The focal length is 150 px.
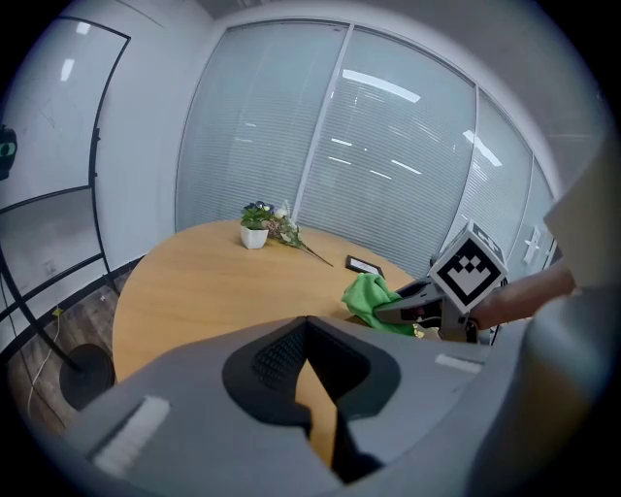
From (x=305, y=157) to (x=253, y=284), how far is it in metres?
0.796

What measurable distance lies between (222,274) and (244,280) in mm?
50

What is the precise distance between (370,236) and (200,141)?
139.5cm

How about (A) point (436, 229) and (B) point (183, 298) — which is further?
(A) point (436, 229)

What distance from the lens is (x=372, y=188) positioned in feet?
2.688

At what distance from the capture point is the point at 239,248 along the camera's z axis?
42.1cm

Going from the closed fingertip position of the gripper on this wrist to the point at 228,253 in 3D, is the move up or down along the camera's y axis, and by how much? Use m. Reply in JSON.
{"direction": "up", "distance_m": 0.036}

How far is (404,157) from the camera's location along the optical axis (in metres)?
0.728

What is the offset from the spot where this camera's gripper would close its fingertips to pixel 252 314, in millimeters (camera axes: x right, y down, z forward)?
(-105, 61, 121)

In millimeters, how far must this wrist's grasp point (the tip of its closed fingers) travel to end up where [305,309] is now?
185

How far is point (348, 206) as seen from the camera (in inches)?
34.28

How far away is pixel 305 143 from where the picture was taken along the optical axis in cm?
76.3

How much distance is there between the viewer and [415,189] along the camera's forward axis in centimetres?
78.2

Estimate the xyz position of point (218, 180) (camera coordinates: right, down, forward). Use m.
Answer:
(-0.629, -0.472, 0.873)

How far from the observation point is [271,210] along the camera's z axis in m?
0.409

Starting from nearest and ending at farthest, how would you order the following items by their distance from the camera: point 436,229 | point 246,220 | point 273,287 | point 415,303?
point 415,303, point 273,287, point 246,220, point 436,229

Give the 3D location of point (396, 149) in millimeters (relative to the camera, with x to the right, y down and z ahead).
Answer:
(533, -599, 720)

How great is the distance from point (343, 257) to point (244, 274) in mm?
412

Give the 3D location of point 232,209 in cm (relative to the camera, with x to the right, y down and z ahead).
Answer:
(-53.2, -26.8, 93.2)

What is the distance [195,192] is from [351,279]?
1.221 meters

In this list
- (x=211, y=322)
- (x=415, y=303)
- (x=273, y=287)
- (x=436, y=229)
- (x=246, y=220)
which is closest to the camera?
(x=415, y=303)

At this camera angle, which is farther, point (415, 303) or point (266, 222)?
point (266, 222)

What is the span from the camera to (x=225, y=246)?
15.91 inches

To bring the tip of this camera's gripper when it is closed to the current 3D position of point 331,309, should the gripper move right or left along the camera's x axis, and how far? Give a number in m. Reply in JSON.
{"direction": "right", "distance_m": 0.040}

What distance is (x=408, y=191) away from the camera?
31.22 inches

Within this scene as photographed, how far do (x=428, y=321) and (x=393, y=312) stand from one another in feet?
0.205

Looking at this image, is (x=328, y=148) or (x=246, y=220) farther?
(x=328, y=148)
